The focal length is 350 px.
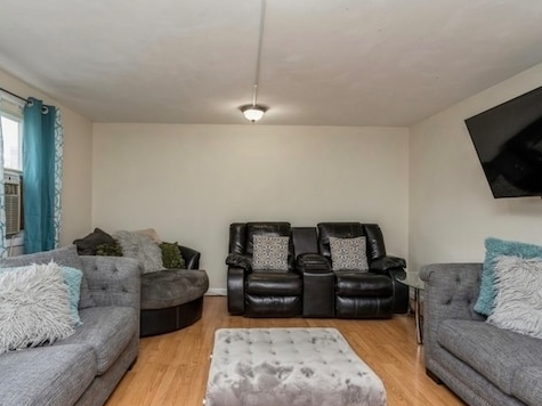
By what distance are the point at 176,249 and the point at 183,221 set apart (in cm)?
74

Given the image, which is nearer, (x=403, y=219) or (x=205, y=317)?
(x=205, y=317)

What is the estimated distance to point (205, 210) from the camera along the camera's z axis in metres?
4.79

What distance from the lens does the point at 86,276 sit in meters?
2.52

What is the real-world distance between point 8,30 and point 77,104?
1.69 metres

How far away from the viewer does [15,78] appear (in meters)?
2.94

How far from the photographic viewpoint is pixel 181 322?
3.38m

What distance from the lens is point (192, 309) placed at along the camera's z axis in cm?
352

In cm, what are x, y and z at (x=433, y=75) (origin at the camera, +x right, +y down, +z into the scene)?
(136, -107, 307)

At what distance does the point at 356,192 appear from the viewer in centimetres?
497

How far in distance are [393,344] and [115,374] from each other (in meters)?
2.33

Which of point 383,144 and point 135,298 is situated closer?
point 135,298

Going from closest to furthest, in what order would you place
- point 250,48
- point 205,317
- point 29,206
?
1. point 250,48
2. point 29,206
3. point 205,317

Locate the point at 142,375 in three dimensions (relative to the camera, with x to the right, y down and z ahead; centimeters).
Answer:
(-93, 124, 241)

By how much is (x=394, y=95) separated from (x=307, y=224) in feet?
6.67

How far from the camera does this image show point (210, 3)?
1934 mm

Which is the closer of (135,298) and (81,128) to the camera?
(135,298)

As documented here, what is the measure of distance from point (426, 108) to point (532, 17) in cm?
192

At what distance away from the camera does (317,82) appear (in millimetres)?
3169

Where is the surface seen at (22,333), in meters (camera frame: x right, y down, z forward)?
(-1.29, 0.68, 1.71)

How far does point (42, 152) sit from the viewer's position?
316 cm

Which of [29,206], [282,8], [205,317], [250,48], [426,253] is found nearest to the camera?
[282,8]

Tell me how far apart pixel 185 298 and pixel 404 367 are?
2.01 metres
